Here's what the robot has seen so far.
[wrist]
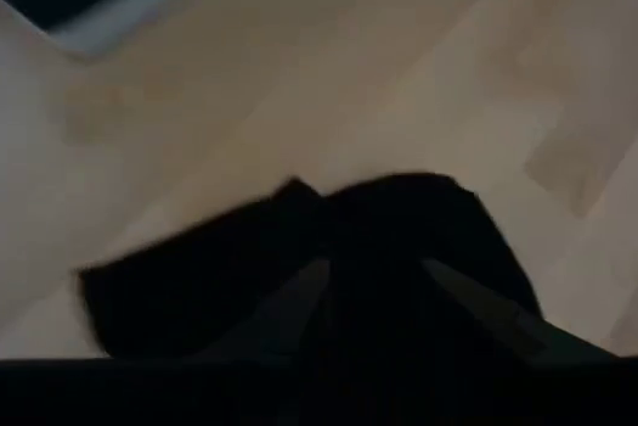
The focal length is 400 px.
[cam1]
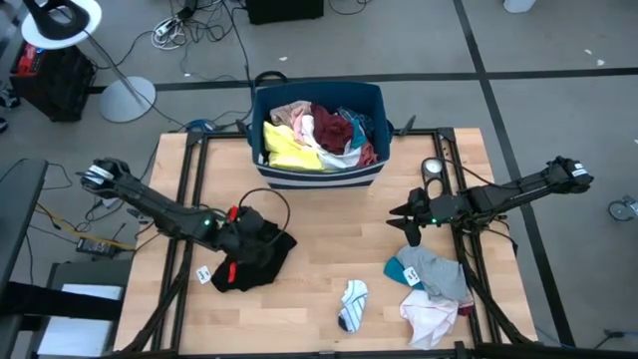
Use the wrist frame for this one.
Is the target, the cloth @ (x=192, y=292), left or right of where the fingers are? left
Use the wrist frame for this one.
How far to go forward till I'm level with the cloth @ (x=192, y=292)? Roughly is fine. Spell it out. six centimetres
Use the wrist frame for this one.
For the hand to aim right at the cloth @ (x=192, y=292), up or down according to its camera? down
